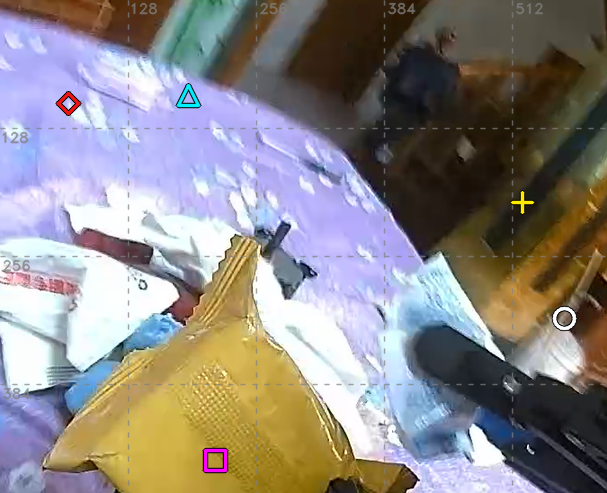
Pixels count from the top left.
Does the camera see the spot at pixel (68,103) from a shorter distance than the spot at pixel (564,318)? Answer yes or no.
yes

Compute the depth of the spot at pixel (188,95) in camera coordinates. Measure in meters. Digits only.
0.757

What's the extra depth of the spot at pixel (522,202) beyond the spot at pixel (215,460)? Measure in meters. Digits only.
2.176

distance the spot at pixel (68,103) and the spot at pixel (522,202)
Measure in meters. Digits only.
2.098

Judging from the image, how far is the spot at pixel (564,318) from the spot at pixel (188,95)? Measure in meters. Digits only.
2.210

